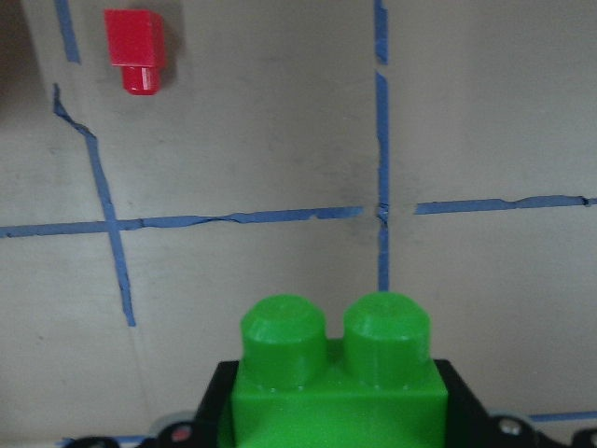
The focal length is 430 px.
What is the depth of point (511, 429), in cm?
10.5
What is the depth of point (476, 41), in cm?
32.7
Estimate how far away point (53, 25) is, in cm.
32.0
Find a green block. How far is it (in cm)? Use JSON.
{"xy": [364, 389], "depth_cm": 12.1}
